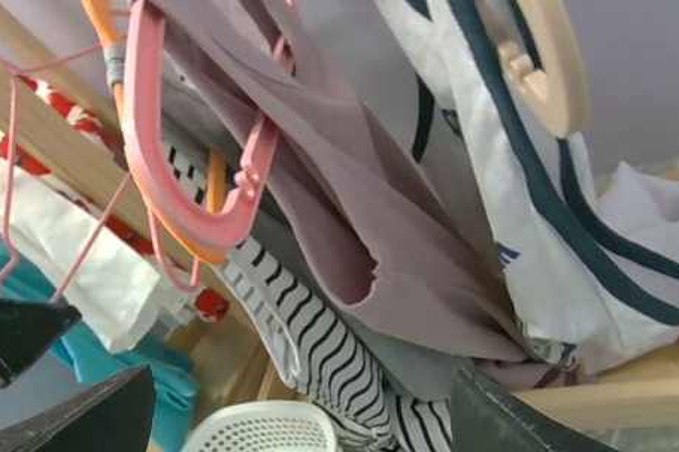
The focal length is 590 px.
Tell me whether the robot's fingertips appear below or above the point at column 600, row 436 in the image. above
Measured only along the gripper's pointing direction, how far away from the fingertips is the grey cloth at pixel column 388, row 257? 178 mm
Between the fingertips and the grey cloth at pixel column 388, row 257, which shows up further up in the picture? the grey cloth at pixel column 388, row 257
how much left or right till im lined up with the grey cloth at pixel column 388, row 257 48 mm to the right
